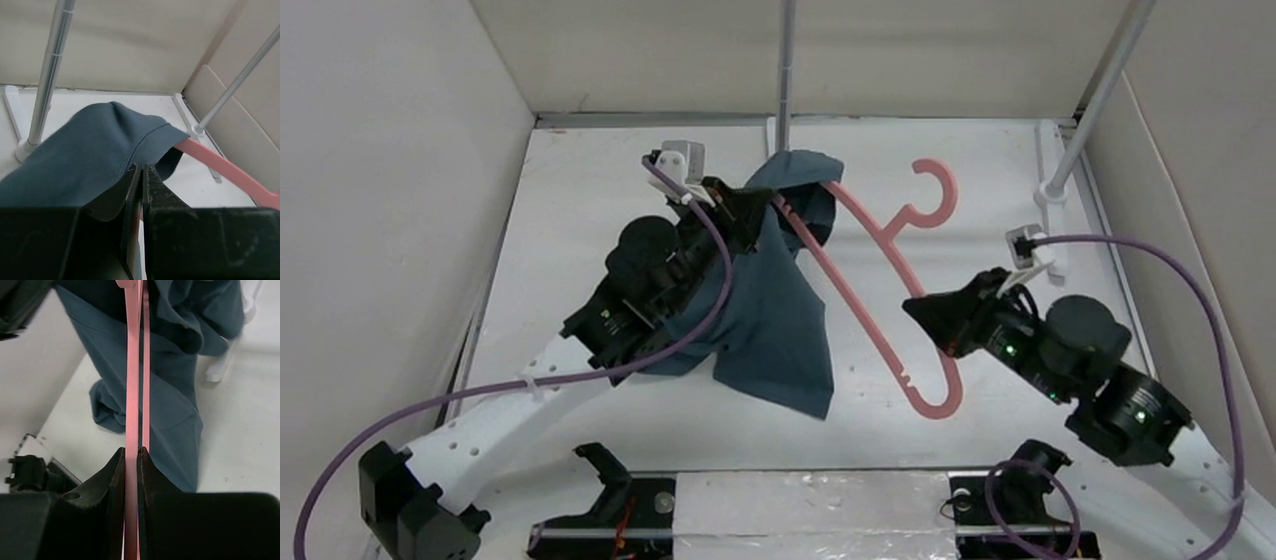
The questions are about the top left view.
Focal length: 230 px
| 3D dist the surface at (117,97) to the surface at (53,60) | 42 centimetres |
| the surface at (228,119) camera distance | 82 centimetres |
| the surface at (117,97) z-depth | 75 centimetres |
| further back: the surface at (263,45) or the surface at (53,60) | the surface at (263,45) |
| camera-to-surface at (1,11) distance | 47 centimetres |
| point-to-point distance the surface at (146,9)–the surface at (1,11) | 34 centimetres |
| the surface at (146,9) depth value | 60 centimetres |
